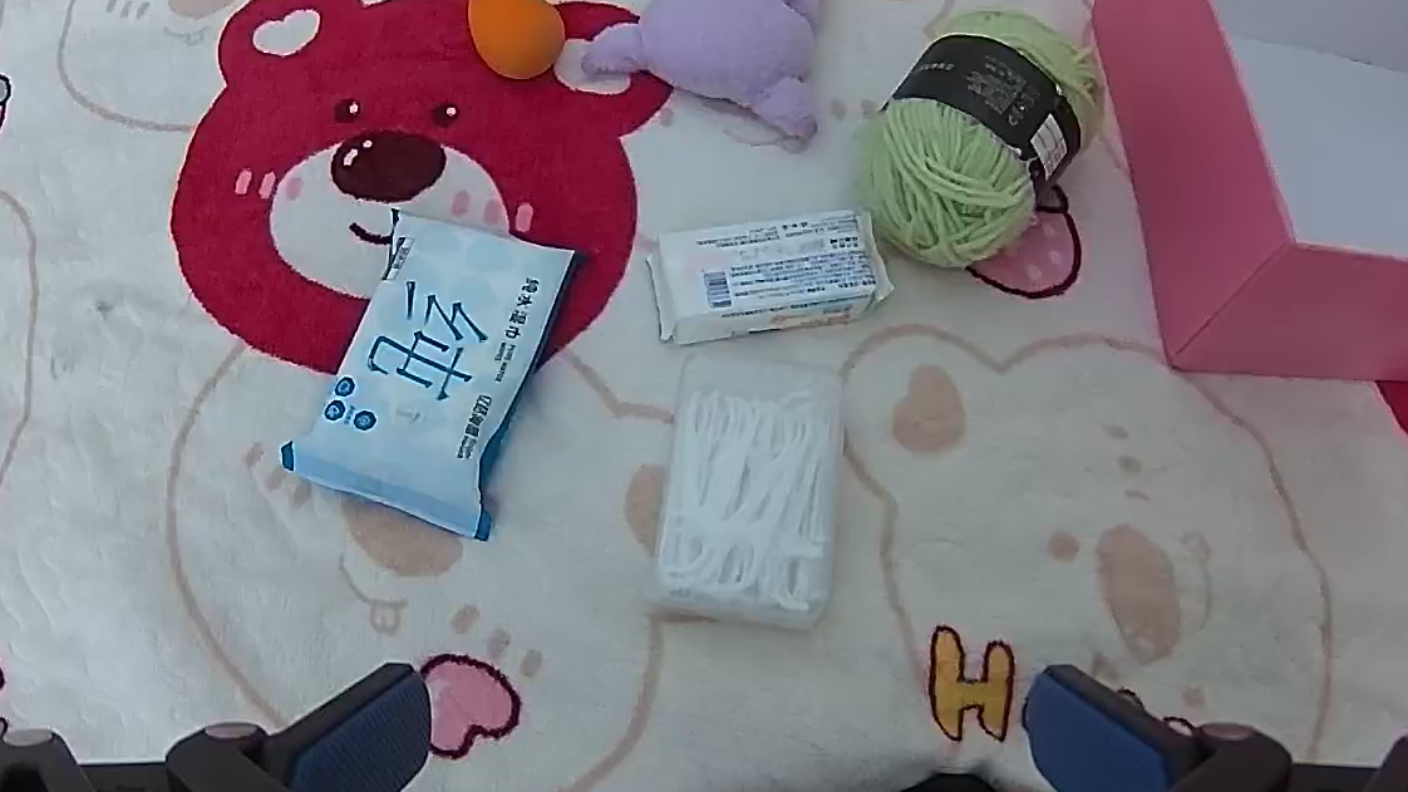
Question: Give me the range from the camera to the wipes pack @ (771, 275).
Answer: Approx. 35 cm

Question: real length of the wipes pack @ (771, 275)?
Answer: Approx. 9 cm

